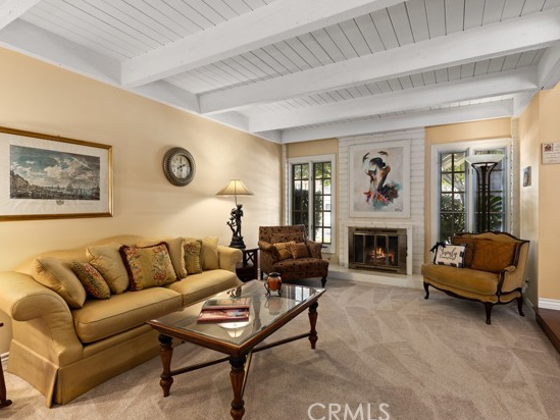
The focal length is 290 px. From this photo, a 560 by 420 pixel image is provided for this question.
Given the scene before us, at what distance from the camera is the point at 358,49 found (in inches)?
110

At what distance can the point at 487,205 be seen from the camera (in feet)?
14.0

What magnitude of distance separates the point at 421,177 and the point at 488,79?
181cm

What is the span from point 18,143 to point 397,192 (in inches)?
193

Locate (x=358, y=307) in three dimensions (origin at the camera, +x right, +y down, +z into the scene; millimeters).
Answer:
(985, 1217, 3642)

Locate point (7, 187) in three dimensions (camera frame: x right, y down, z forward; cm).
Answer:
(-225, -19, 252)

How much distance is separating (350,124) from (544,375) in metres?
4.20

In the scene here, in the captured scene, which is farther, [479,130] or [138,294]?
[479,130]

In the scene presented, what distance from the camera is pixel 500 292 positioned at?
122 inches

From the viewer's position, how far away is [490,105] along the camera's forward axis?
4176 millimetres

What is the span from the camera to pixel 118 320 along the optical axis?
7.40 feet

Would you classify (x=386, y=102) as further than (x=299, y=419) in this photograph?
Yes

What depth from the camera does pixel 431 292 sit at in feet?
13.8

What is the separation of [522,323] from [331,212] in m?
3.35

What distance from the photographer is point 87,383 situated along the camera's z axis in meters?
2.09

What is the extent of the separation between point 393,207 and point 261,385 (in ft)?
12.6

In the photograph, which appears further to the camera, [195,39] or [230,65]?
[230,65]

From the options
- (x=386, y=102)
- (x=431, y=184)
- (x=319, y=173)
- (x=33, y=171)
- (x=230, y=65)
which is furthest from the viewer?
(x=319, y=173)

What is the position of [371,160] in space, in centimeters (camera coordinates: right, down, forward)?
(166, -89, 524)

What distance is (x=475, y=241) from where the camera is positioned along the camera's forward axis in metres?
3.80

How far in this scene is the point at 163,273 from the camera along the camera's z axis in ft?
9.78

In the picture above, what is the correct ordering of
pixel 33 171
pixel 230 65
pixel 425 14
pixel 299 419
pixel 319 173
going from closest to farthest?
1. pixel 299 419
2. pixel 425 14
3. pixel 33 171
4. pixel 230 65
5. pixel 319 173

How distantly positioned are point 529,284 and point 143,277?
4.47 meters
